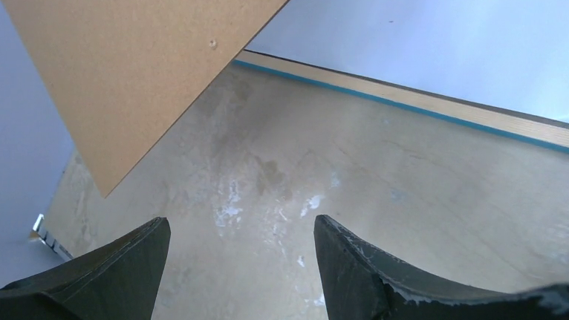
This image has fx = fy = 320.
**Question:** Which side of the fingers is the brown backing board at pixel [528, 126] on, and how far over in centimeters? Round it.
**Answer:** Right by 26 cm.

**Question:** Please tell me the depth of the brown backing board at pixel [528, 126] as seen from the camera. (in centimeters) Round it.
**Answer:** 30 cm.

